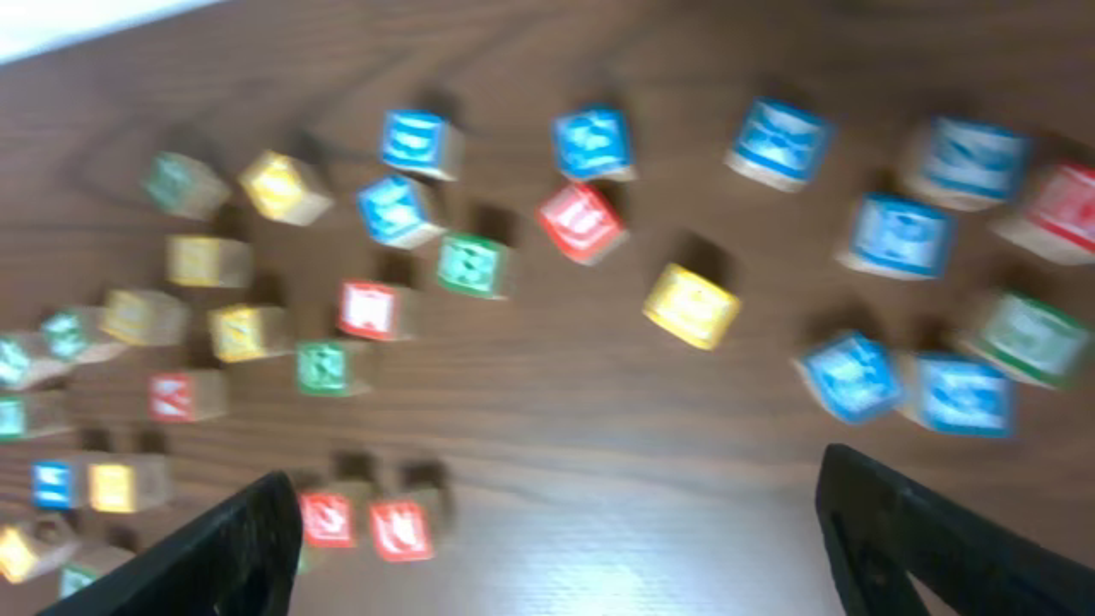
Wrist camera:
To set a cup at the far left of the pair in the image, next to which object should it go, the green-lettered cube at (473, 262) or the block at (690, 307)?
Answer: The green-lettered cube.
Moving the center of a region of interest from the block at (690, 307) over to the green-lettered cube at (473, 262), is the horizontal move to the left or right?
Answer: Left.
